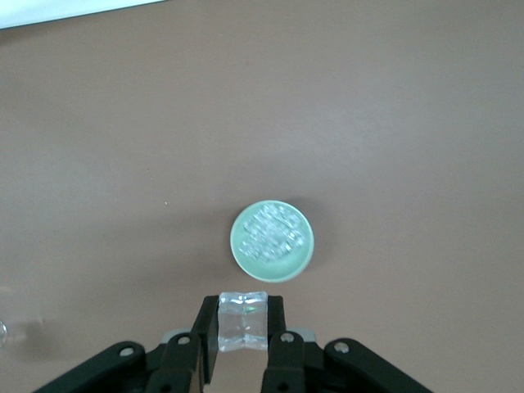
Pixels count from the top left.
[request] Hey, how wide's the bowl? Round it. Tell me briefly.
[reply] It's about 14 cm across.
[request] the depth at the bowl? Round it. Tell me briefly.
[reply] 54 cm from the camera.
